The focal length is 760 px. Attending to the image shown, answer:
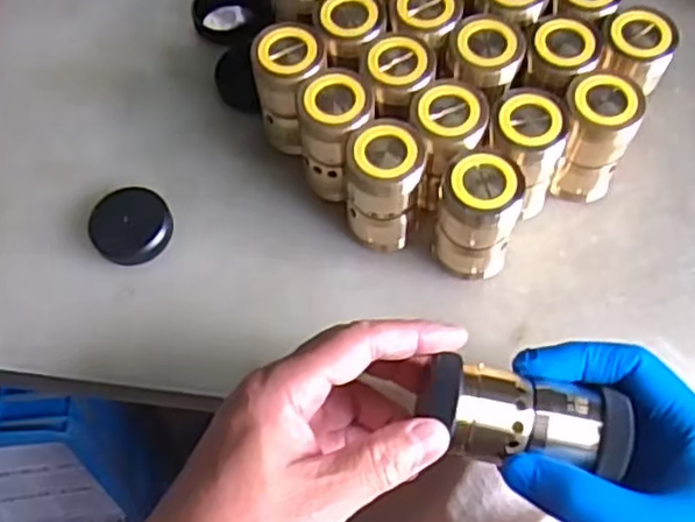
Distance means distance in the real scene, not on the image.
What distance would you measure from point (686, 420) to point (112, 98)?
1.219 feet

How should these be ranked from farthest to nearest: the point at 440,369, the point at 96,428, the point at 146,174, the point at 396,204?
the point at 96,428
the point at 146,174
the point at 396,204
the point at 440,369

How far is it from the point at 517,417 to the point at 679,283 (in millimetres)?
160

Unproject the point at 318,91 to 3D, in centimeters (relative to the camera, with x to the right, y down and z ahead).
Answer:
(-1.5, -8.7, 39.0)

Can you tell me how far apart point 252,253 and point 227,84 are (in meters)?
0.113

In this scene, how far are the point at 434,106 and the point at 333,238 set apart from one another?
0.322 ft

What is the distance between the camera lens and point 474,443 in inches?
12.41

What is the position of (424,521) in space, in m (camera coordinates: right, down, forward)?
(0.043, 0.147, 0.427)

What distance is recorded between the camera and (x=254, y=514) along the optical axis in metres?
0.269

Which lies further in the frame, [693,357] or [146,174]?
[146,174]

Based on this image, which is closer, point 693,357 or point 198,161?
point 693,357

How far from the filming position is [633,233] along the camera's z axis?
0.427 m

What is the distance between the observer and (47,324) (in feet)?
1.370

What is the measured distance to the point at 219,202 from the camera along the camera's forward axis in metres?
0.442

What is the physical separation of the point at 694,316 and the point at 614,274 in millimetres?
47

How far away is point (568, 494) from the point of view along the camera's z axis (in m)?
0.299

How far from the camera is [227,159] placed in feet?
1.499

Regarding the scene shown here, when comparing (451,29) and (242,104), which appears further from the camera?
(242,104)

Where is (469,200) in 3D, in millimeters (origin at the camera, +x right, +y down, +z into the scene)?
(59, -29, 365)

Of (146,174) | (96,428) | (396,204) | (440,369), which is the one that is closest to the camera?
(440,369)

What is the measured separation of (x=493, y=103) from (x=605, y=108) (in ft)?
0.191

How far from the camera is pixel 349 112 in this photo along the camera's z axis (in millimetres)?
387

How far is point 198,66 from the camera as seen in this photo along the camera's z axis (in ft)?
1.601
